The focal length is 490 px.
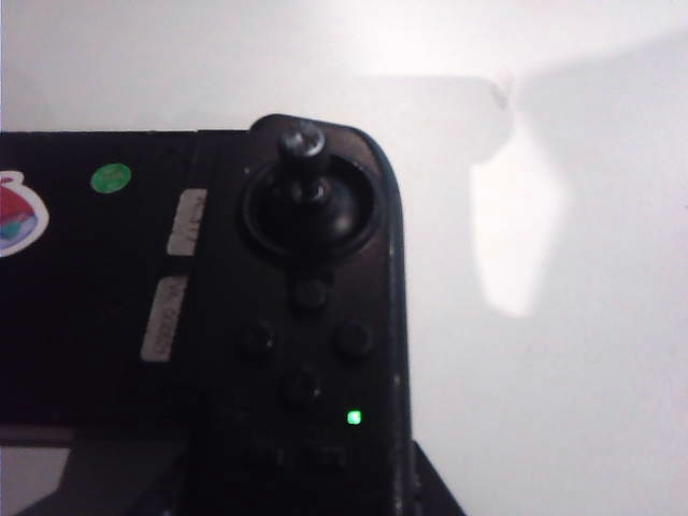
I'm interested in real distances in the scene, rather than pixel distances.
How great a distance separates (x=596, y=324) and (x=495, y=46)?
0.108m

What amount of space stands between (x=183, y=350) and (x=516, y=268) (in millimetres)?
93

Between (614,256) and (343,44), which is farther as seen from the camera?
(343,44)

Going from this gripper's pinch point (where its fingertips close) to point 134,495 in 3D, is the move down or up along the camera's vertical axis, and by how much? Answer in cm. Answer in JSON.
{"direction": "down", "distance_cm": 1.8}

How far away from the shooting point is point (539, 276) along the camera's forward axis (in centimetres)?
13.8

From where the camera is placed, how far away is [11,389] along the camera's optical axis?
0.097 m

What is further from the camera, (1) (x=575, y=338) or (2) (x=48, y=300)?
(1) (x=575, y=338)

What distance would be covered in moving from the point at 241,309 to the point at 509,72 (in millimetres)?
135

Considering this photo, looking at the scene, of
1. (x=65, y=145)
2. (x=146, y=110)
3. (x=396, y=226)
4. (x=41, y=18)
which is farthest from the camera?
(x=41, y=18)

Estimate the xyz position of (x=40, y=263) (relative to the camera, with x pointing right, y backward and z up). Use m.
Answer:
(-0.070, -0.110, -0.002)

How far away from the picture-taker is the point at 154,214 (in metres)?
0.116

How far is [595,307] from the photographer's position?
0.436 ft

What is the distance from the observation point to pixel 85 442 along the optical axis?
95mm

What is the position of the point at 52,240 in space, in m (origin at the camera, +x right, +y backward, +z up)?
(-0.069, -0.113, 0.004)

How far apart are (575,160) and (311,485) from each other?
0.129 metres

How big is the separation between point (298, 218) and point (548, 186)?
3.57 inches

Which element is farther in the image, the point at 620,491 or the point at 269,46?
the point at 269,46

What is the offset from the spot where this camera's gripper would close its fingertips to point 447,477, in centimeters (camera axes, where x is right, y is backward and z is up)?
(3.2, -1.9, -1.5)

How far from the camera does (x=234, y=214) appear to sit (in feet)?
0.335

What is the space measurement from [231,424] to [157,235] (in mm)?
51

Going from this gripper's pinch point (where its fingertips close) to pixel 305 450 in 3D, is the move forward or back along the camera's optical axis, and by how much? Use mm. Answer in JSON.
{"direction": "back", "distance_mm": 18}

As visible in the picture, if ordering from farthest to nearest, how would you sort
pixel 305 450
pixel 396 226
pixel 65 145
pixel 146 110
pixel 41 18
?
pixel 41 18 > pixel 146 110 > pixel 65 145 > pixel 396 226 > pixel 305 450

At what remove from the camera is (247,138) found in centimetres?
11.4

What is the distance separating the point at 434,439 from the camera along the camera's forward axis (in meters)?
0.119

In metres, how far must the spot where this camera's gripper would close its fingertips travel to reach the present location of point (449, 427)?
0.042

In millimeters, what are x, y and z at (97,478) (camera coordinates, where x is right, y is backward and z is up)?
(-60, -116, -53)

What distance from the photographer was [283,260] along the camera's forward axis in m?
0.095
